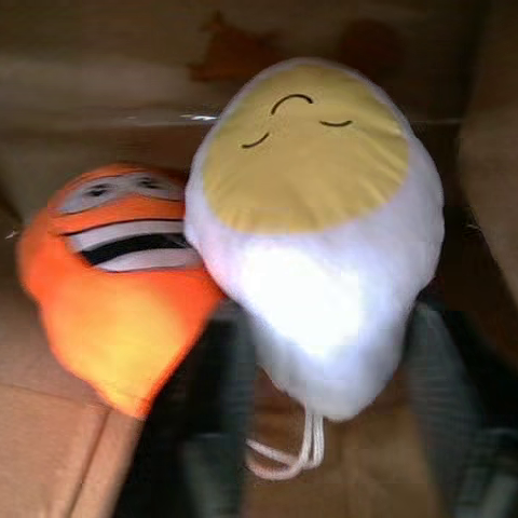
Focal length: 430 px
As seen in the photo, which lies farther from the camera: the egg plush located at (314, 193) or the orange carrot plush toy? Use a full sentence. Of the egg plush located at (314, 193) and the orange carrot plush toy, the more distant from the viewpoint is the orange carrot plush toy.
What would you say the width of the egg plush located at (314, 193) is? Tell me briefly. The egg plush located at (314, 193) is roughly 5.4 centimetres across.
